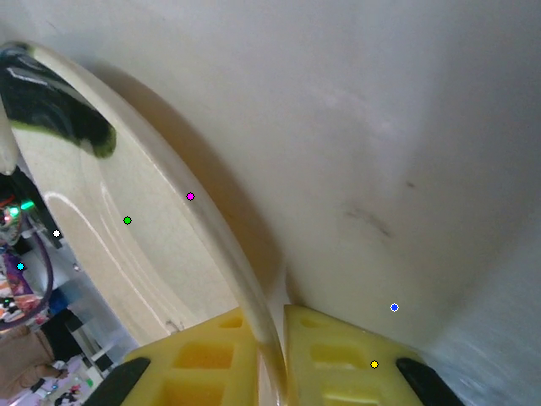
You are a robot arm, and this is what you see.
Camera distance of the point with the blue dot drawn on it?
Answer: 6.4 cm.
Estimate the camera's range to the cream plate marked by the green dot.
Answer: It's 13.2 cm away.
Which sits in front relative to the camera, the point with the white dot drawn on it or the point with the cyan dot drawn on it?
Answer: The point with the white dot drawn on it, by the look of it.
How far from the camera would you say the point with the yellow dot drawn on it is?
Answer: It's 6.2 cm away.
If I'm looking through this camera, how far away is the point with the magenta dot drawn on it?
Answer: Its depth is about 6.5 cm.
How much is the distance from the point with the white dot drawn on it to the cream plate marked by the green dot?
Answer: It comes to 23.5 cm.
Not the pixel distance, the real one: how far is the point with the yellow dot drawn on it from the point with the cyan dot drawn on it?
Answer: That's roughly 70.5 cm.
